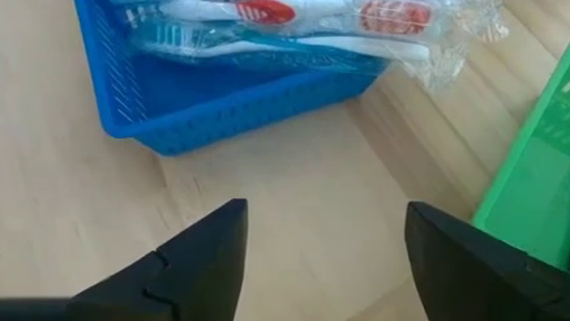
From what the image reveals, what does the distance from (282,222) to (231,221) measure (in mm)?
135

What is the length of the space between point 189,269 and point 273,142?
6.90 inches

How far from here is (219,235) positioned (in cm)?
8.3

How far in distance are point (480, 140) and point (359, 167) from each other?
76mm

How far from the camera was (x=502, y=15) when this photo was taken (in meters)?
0.28

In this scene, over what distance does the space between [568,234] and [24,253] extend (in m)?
0.28

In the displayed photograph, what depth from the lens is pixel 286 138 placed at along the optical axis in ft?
0.80

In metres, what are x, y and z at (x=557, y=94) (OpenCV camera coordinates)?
(0.168, -0.040, 0.254)

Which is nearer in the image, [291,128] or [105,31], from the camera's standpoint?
[105,31]

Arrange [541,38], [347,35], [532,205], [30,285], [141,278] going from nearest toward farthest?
[141,278], [347,35], [30,285], [532,205], [541,38]

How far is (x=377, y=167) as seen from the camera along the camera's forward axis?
23.8 cm

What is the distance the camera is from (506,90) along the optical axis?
0.856ft

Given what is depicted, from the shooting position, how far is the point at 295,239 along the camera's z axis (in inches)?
8.72

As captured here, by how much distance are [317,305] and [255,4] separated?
15.0 cm

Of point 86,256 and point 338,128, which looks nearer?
point 86,256

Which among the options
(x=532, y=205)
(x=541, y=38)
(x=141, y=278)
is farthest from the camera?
(x=541, y=38)

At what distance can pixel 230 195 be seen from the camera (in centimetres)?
23.0

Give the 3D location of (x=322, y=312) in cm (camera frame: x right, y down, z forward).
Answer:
(1.8, 7.3, 20.8)

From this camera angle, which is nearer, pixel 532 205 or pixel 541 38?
pixel 532 205

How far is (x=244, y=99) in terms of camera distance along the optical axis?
191mm

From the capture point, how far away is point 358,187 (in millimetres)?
233

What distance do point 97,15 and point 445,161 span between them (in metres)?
0.20

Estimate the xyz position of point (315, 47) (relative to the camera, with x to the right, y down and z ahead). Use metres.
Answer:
(0.014, -0.053, 0.197)
